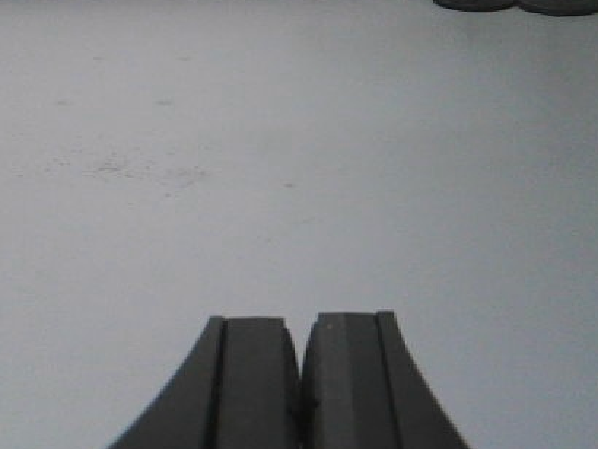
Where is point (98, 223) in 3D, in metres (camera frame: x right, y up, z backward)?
(-0.505, 0.002, -1.828)

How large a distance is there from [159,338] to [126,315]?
0.11 meters

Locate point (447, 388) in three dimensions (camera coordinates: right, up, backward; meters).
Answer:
(0.267, -0.294, -1.322)

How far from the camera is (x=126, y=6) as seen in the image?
11.521 feet

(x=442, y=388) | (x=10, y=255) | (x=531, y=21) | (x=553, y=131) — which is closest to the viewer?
(x=442, y=388)

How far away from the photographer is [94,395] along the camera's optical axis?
1.34 metres

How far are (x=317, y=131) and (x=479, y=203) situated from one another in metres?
0.61

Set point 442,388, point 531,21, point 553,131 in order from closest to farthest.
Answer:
point 442,388 < point 553,131 < point 531,21

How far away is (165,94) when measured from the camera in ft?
8.38

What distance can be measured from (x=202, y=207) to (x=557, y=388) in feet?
3.18

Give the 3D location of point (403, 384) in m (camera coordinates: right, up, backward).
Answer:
(0.018, -0.027, -0.124)

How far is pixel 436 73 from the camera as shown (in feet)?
8.79

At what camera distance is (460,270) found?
163.1 cm

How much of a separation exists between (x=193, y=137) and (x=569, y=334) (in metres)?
1.27

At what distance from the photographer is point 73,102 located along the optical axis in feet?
8.21

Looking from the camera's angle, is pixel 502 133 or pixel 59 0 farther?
pixel 59 0

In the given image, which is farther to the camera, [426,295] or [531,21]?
[531,21]

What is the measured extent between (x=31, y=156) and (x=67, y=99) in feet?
1.43

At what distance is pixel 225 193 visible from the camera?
76.71 inches

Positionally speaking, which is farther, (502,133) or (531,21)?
(531,21)

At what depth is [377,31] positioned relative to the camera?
3.11 m

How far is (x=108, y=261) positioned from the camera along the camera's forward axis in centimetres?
168.9

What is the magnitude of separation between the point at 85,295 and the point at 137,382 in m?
0.31
